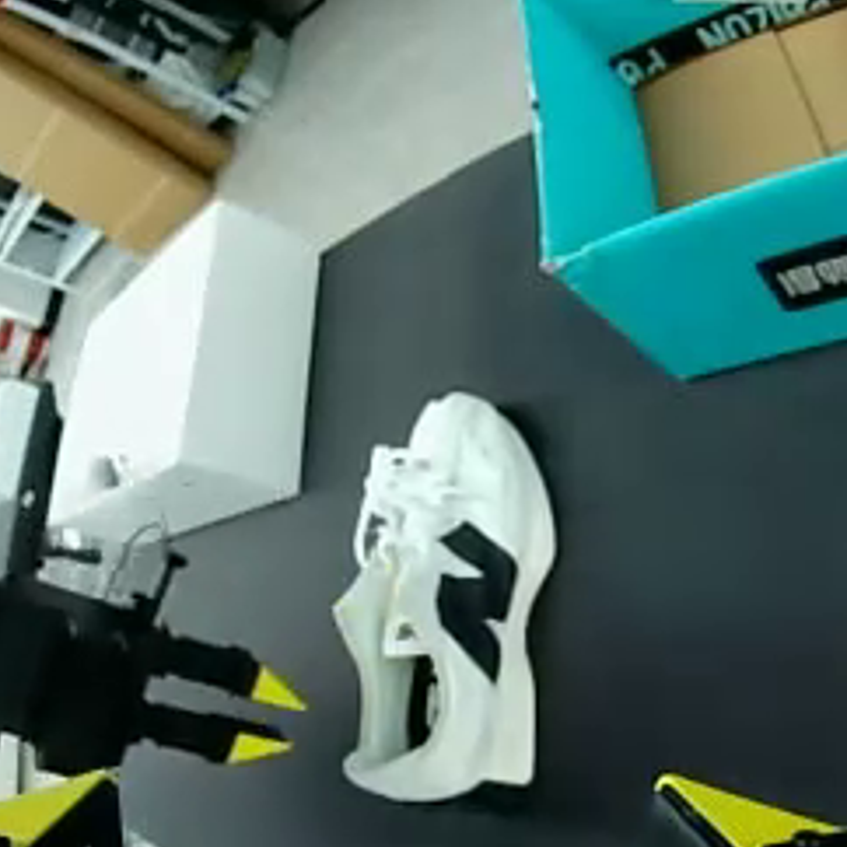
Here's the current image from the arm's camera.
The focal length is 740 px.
<question>Is the shoe more than 20 centimetres in width? Yes or no?</question>
<answer>No</answer>
